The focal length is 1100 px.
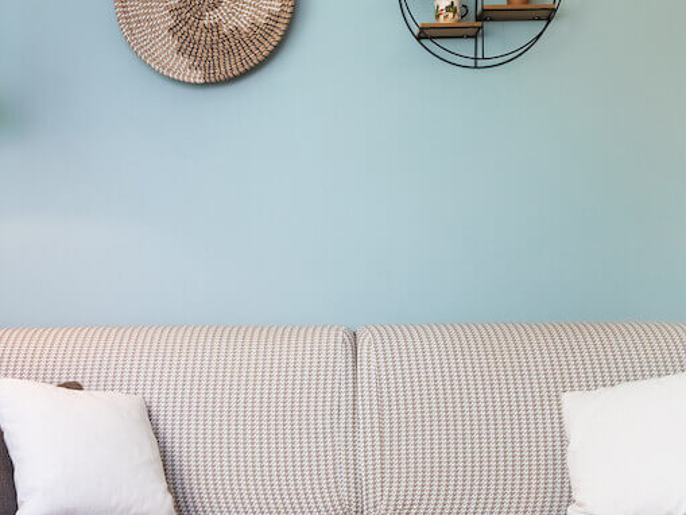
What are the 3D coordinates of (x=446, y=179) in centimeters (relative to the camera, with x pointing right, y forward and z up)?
(27, 284, 20)

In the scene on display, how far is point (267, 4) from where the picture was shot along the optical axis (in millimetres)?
2860

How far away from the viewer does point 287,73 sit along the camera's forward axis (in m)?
2.89

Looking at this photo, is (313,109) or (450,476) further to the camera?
(313,109)

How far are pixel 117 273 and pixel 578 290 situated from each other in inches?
46.5

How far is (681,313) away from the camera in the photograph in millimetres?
2764

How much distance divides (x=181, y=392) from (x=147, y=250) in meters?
0.50

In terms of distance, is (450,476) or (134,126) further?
(134,126)

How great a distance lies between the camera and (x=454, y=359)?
2.51 m

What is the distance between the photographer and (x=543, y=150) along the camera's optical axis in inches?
111

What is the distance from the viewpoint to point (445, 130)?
2.85 meters

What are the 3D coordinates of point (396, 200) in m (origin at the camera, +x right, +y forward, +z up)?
(0.14, 2.84, 0.15)

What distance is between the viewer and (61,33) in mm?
2945

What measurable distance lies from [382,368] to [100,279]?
2.69 feet

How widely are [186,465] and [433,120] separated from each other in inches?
42.2

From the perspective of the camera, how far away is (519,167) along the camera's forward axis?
2823mm

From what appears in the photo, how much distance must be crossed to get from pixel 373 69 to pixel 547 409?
101cm

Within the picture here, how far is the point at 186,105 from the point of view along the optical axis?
2.90m

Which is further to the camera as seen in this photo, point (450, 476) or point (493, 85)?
point (493, 85)

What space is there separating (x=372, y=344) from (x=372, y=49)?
795 millimetres

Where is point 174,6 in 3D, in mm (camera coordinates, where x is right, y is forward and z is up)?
(-414, 2883, 624)
